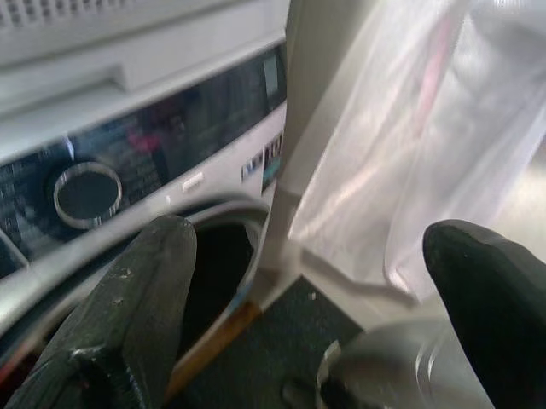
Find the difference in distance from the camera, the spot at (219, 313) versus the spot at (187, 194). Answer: 281mm
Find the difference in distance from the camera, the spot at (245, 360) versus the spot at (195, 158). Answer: 474mm
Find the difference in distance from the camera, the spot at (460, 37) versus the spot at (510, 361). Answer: 263mm
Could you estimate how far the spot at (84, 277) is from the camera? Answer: 296mm
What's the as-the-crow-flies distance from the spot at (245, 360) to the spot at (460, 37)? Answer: 773mm
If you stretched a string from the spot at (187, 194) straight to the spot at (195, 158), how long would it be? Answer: 41mm
